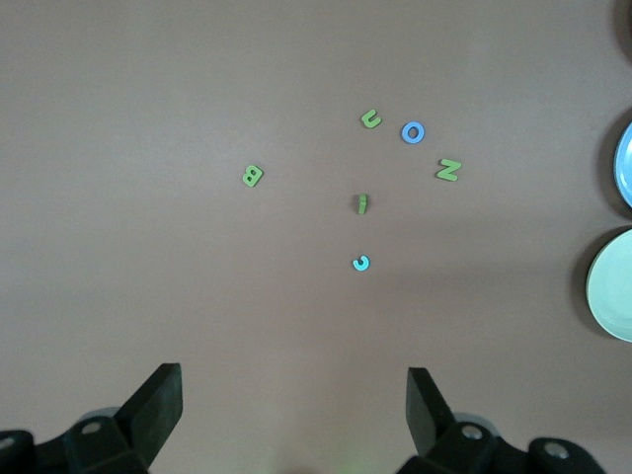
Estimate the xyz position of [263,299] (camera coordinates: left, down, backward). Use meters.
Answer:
(0.095, 0.099, -0.648)

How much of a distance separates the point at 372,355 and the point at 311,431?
0.592 feet

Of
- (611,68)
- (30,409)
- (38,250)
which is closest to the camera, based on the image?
(611,68)

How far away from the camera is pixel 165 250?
2.096 feet

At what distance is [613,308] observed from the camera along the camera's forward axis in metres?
0.63

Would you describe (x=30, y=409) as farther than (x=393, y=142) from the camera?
Yes

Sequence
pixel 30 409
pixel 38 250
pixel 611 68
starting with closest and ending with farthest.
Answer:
pixel 611 68
pixel 38 250
pixel 30 409

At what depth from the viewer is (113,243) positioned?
0.64 meters

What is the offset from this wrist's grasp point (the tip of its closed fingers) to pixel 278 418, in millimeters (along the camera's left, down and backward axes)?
(61, 254, -516)

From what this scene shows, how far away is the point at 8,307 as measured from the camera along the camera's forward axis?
660 mm

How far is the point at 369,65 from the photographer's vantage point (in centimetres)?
58.9

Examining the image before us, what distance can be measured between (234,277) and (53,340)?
1.130 feet

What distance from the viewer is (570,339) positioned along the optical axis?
649mm

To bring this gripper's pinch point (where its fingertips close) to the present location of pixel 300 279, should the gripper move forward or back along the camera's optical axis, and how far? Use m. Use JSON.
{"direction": "forward", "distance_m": 0.477}

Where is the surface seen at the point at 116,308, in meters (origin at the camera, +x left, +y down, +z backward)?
(0.350, 0.116, -0.656)

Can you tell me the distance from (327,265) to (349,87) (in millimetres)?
284

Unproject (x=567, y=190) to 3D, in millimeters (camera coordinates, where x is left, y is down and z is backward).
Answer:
(-400, -82, -612)

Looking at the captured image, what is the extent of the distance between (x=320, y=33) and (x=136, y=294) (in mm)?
521

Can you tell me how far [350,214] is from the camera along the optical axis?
24.58 inches

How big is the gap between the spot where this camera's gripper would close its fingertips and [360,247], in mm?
477

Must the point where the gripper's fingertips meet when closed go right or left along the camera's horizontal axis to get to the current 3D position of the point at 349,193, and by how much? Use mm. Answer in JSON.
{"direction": "right", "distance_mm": 59}

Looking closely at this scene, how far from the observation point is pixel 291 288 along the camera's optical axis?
644mm

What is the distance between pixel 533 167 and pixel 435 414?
604mm

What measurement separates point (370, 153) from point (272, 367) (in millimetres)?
400

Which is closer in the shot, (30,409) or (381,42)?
(381,42)

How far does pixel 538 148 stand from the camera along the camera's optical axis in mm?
603
